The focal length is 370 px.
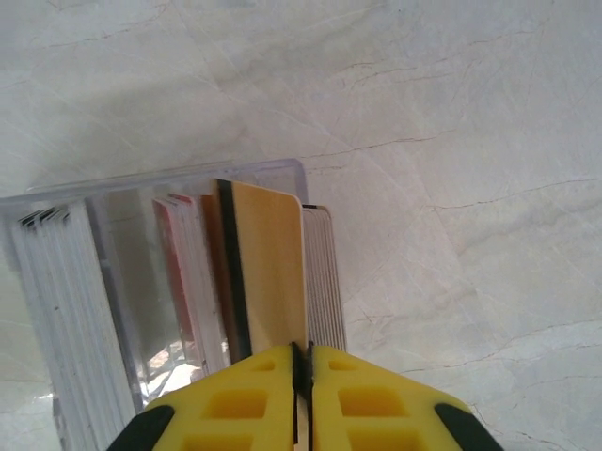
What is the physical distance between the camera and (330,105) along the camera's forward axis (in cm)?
16.4

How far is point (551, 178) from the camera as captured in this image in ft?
0.589

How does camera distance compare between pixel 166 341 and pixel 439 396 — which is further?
pixel 166 341

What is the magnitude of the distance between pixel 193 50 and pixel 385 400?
0.493ft

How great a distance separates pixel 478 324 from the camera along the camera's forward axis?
19.1cm

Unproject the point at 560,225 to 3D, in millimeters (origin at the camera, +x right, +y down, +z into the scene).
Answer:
(133, -1, 185)

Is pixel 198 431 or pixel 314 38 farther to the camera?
pixel 314 38

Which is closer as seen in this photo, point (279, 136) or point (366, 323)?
point (279, 136)

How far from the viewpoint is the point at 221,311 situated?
15.1 cm

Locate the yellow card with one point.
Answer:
[268,272]

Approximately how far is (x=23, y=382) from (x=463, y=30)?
262 millimetres

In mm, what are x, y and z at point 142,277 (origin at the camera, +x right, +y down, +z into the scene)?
(-68, 22, 163)

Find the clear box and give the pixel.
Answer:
(56,272)

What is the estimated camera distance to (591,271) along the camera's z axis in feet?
0.625

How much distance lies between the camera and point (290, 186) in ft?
0.554

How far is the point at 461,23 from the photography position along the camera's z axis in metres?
0.163

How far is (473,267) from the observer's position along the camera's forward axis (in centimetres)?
18.4

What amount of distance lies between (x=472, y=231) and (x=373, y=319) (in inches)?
2.57

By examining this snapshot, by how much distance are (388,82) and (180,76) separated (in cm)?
9.1
